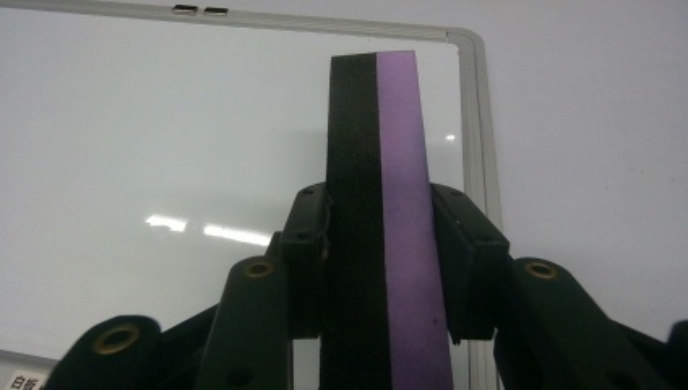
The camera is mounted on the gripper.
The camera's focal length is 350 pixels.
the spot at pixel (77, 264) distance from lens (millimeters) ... 168
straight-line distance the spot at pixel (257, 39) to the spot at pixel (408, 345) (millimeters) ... 243
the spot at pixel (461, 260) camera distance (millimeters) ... 75
